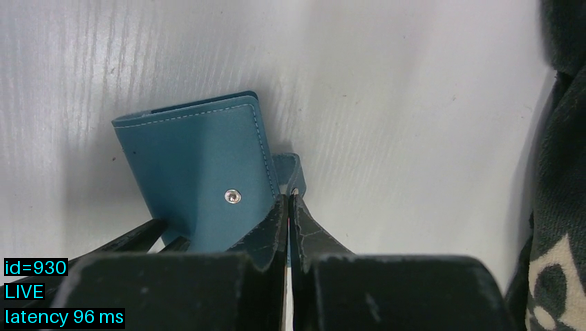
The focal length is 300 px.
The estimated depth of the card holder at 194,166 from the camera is 15.2cm.
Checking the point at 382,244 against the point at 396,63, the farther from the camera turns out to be the point at 382,244.
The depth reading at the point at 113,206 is 17.6cm.
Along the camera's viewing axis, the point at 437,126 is 20.0cm out.
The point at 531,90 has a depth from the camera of 20.5cm.
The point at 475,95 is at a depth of 19.8cm.
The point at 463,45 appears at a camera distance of 18.4cm.
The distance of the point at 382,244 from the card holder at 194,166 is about 15.4cm.
